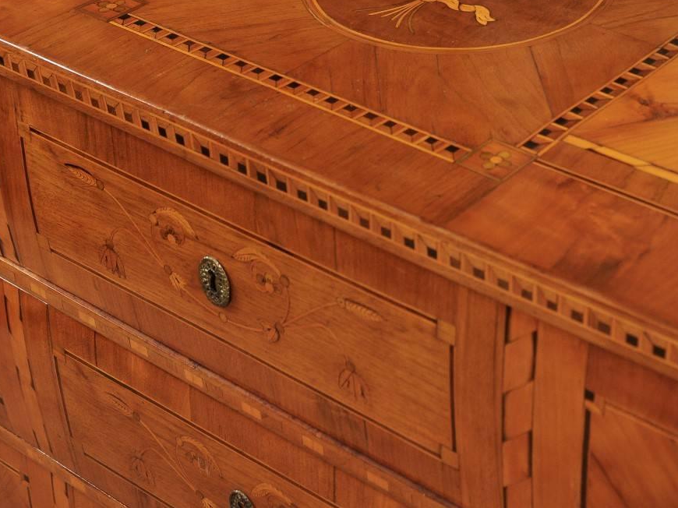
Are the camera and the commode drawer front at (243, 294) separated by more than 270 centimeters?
no
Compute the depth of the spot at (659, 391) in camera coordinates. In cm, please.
about 140 centimeters
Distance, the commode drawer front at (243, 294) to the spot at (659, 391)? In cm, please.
about 37 centimeters
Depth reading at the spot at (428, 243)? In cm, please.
about 143 centimeters
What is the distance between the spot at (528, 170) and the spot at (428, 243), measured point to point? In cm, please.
about 10 centimeters
